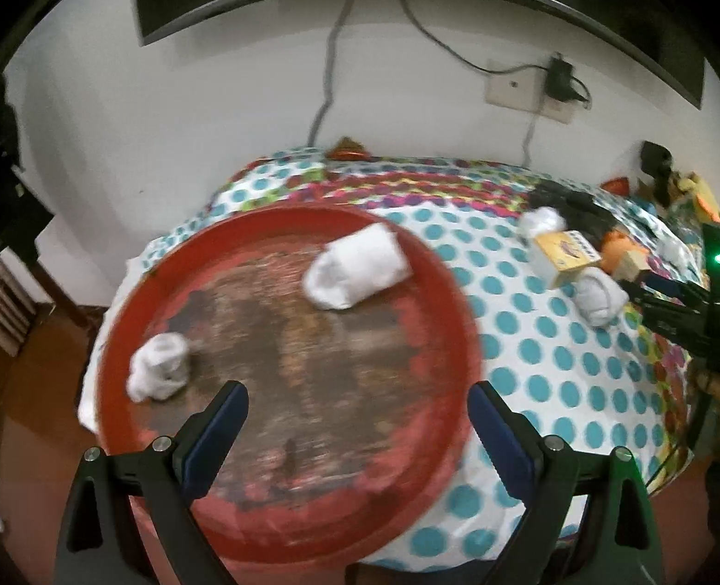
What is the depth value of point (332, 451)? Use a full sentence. Point (332, 451) lies at roughly 17.0 centimeters from the camera.
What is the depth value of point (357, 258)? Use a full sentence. Point (357, 258) lies at roughly 22.1 centimeters from the camera.
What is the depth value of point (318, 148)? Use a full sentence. Point (318, 148) lies at roughly 44.0 centimeters from the camera.
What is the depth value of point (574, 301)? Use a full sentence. Point (574, 301) lies at roughly 23.7 centimeters from the camera.
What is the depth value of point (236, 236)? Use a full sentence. Point (236, 236) lies at roughly 29.8 centimeters from the camera.
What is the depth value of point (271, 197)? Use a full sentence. Point (271, 197) lies at roughly 36.8 centimeters from the camera.
